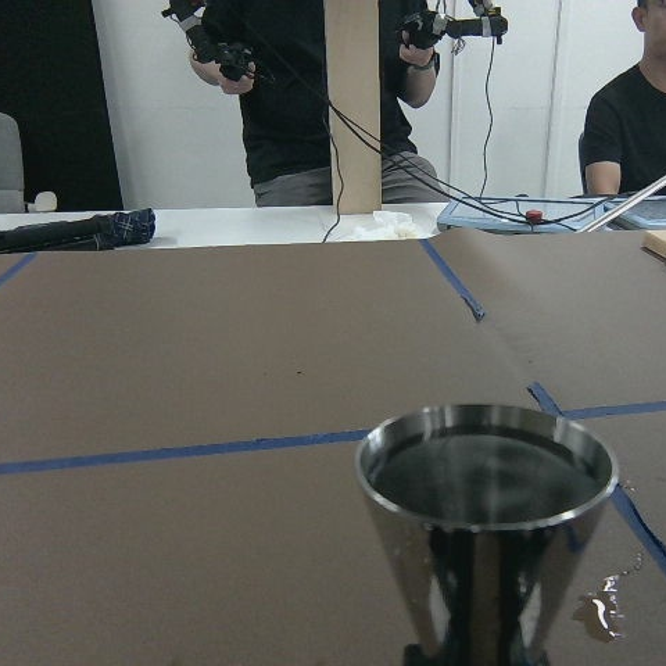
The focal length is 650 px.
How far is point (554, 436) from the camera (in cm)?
14.6
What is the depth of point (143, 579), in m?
0.25
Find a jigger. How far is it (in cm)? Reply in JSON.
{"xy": [489, 493], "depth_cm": 14.5}
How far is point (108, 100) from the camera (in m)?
2.22
